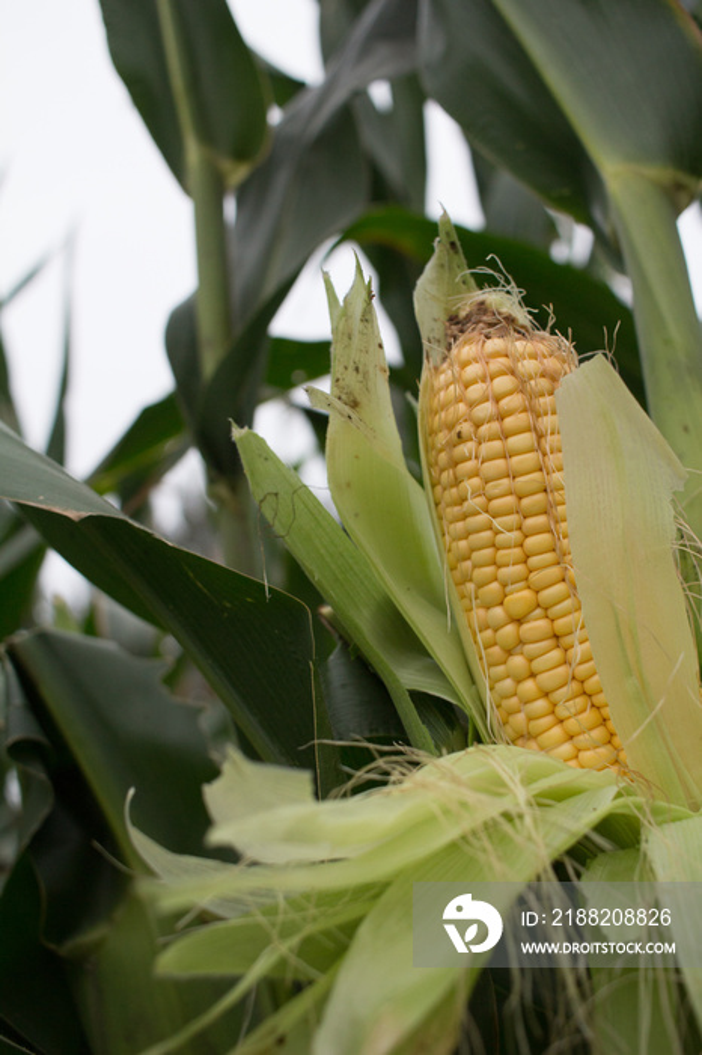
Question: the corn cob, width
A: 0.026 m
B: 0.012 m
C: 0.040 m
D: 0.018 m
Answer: C: 0.040 m

